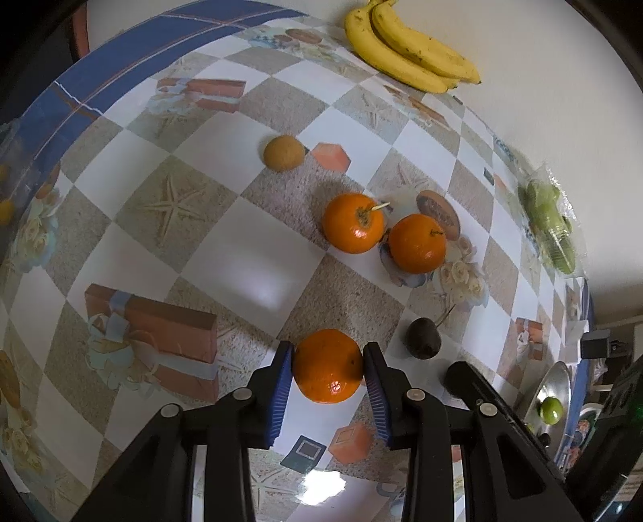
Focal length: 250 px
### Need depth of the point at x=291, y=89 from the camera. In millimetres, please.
Its depth is about 171 millimetres.

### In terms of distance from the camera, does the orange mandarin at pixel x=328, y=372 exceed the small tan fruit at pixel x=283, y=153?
no

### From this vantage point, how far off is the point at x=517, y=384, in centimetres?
Somewhere near 19.9 centimetres.

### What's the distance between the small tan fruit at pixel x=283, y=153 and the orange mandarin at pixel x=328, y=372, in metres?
The distance is about 0.126 metres.

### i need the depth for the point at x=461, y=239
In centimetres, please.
19.7 centimetres or so.

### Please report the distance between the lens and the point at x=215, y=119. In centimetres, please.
Roughly 14.5 centimetres.

